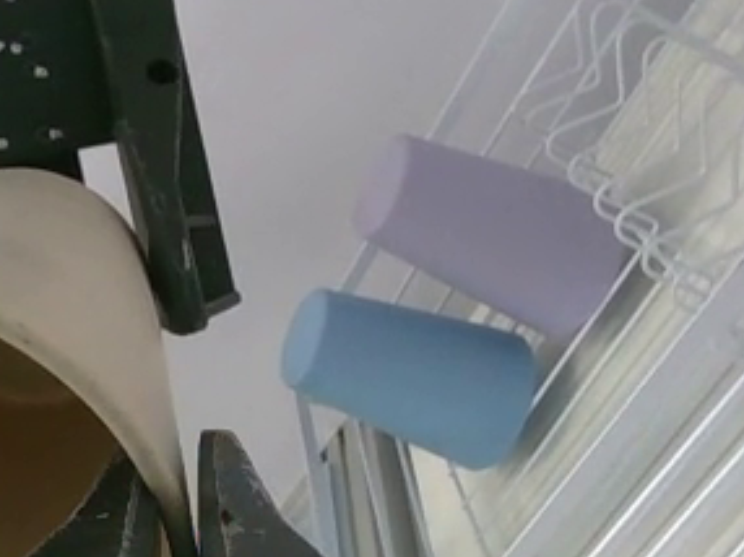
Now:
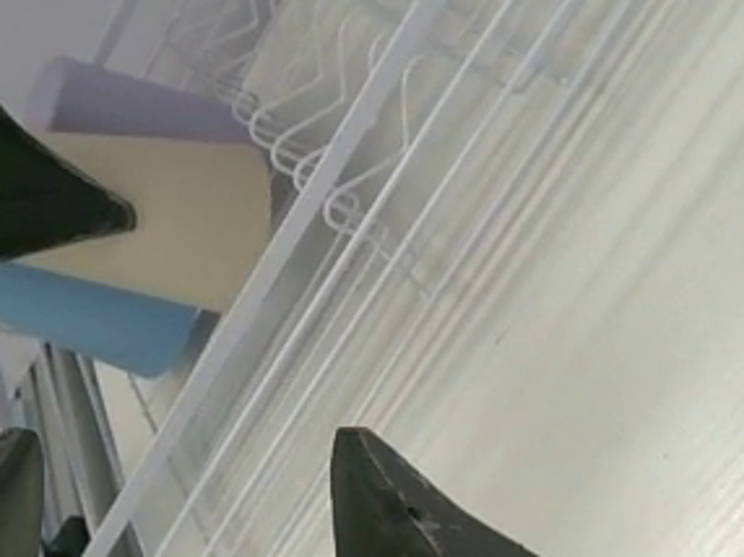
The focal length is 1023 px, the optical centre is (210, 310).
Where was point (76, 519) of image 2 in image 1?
out of view
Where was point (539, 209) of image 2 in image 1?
out of view
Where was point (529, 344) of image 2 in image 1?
out of view
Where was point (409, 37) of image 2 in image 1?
out of view
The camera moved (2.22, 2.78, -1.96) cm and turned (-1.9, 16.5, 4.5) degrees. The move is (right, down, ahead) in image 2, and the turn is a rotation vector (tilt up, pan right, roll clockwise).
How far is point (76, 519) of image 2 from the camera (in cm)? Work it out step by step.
Match in image 1: out of view, so can't triangulate
Estimated depth ≈ 72.0 cm
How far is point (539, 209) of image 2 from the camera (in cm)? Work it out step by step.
Match in image 1: out of view, so can't triangulate
Estimated depth ≈ 44.0 cm
